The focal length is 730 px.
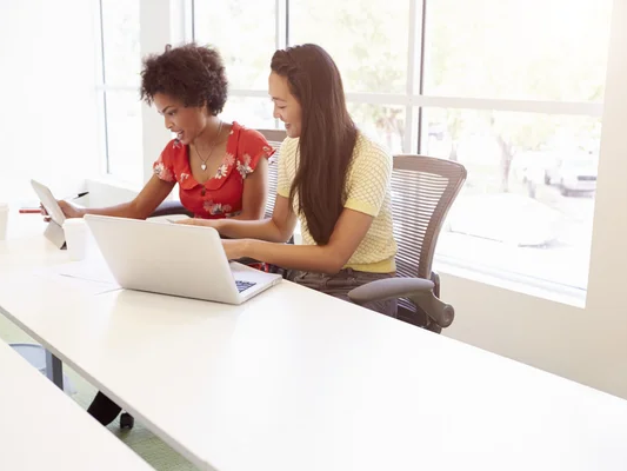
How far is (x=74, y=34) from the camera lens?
5.39 metres

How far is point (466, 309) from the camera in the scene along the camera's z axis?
2883 mm

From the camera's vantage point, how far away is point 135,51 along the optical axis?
521 cm

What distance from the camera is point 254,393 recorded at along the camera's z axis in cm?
111

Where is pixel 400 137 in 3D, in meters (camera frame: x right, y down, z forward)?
(0.39, -0.44, 3.24)

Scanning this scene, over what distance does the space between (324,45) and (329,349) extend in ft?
8.43

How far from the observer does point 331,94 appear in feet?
6.26

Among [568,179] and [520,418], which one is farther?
[568,179]

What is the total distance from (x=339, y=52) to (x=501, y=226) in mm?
1179

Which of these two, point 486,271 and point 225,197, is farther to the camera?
point 486,271

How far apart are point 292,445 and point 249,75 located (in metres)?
3.48

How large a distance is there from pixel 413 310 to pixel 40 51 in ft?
13.7

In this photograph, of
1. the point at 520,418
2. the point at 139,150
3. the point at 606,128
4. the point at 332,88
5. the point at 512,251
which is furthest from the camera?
the point at 139,150

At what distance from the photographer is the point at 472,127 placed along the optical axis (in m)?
2.97

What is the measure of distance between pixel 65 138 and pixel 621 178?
4.26 meters

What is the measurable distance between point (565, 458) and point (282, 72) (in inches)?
51.3

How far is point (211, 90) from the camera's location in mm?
2360

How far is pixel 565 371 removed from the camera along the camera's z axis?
8.36ft

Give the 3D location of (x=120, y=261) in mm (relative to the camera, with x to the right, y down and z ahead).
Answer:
(-428, 59, 1620)

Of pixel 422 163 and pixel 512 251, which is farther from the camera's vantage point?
pixel 512 251

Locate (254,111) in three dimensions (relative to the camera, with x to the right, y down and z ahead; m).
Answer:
(-0.34, -0.73, 4.27)

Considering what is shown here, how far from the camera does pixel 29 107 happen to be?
5.21 meters

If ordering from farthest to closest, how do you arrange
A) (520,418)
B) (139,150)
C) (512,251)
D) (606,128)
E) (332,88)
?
(139,150), (512,251), (606,128), (332,88), (520,418)
